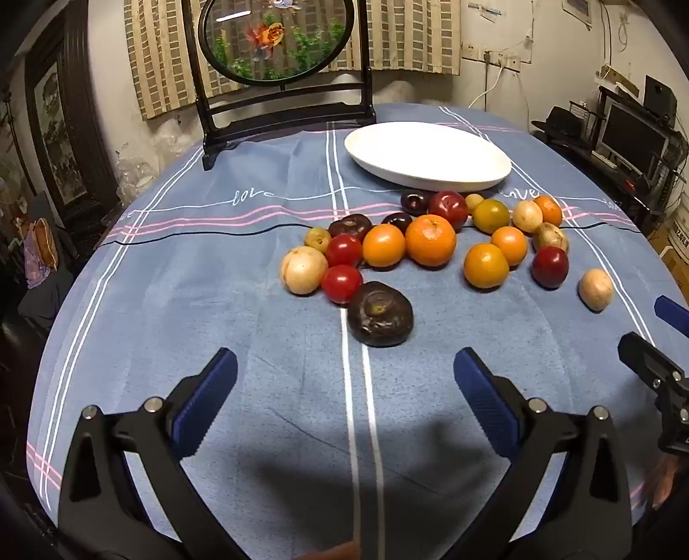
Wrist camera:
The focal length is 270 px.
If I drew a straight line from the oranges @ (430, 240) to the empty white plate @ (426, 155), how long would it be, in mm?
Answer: Roughly 248 mm.
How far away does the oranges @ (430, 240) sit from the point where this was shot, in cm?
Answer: Roughly 20.8 cm.
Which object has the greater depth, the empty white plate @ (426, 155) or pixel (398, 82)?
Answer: Pixel (398, 82).
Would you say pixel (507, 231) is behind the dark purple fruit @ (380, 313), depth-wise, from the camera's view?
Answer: Yep.
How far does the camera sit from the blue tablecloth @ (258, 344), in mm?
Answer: Roughly 182 mm.
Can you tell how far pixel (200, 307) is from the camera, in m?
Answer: Roughly 0.209 m.
